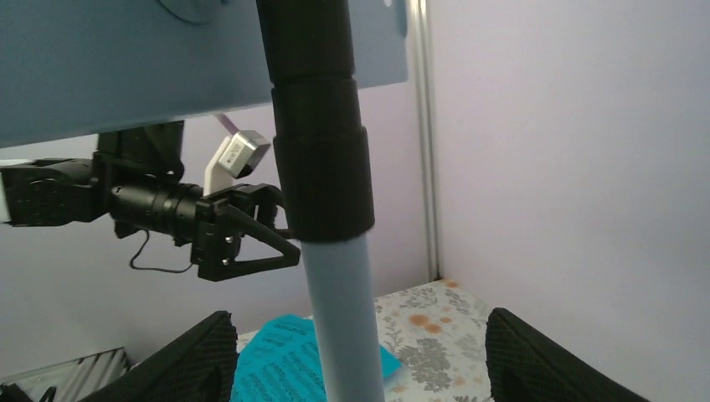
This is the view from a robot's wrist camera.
**Could you check which is nearer to the camera, the point at 24,315 or the point at 324,142?**
the point at 324,142

**For this image, is the point at 517,32 less than 100 cm away from the camera? (yes/no)**
yes

**Looking at this photo, what's the depth of the point at 74,23? Answer in cm.**
approximately 8.5 cm

